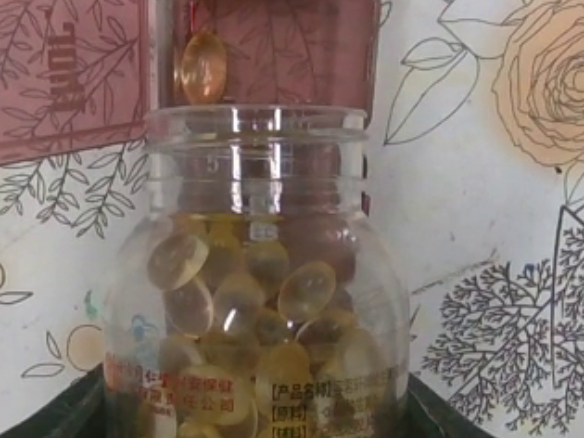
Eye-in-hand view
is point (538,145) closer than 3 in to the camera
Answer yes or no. no
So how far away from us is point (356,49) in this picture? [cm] About 14 cm.
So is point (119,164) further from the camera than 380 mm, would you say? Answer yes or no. no
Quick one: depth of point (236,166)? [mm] 106 mm or so.
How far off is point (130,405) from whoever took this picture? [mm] Point (130,405) sits about 105 mm away.
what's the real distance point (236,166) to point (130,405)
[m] Around 0.04 m, point to point.
